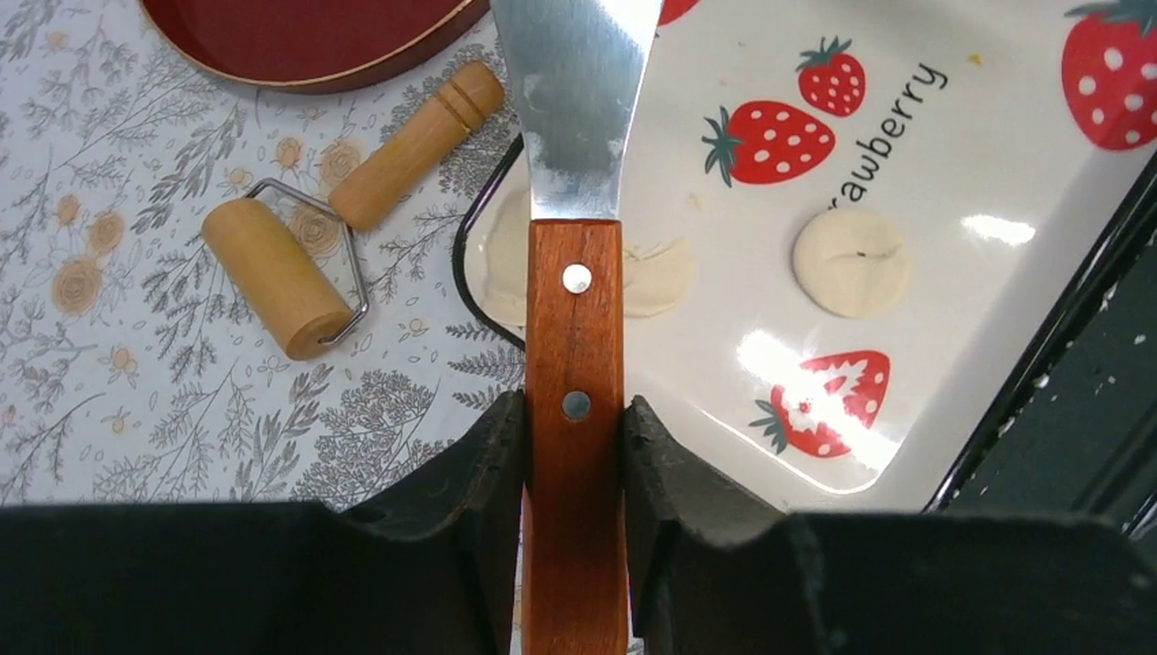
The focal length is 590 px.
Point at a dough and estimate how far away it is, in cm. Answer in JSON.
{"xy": [849, 255], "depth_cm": 28.4}
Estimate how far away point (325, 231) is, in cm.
35.1
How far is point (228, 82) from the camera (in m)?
0.38
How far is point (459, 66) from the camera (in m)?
0.35
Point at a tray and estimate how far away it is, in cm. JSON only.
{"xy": [989, 149], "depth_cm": 27.9}
